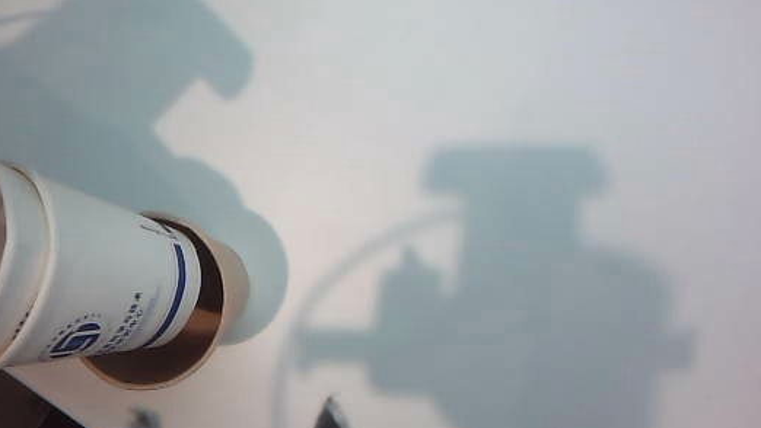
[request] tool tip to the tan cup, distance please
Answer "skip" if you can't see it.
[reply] 200 millimeters.
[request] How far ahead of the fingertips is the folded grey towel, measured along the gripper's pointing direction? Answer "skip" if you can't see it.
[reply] skip
